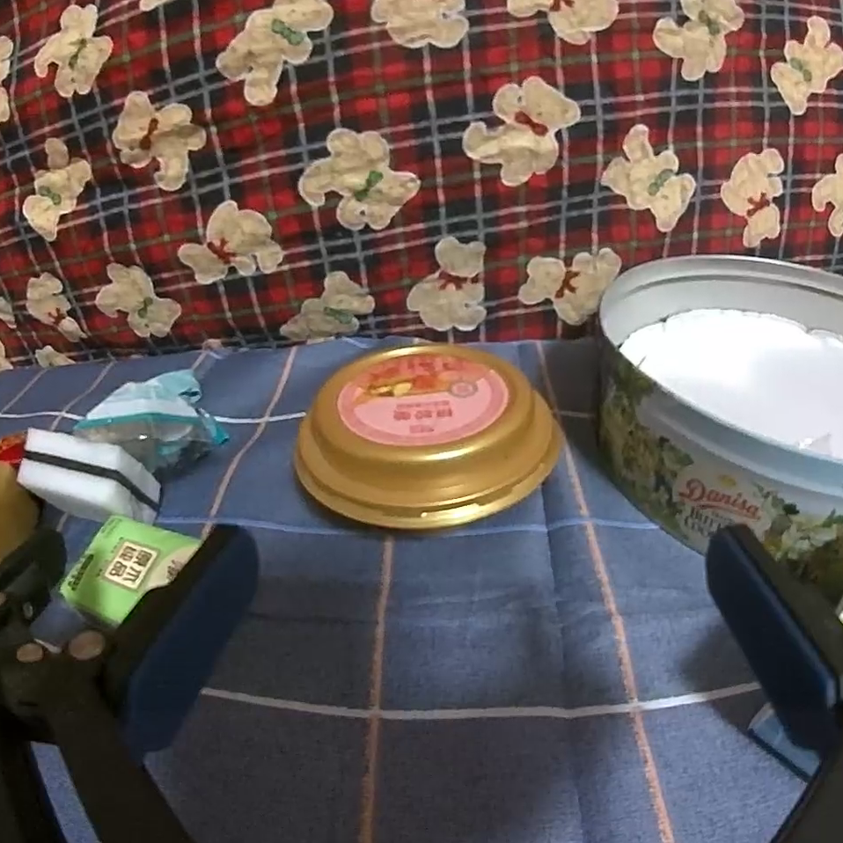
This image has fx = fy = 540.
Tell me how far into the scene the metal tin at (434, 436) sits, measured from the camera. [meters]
0.214m
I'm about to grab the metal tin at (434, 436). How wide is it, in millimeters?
117mm
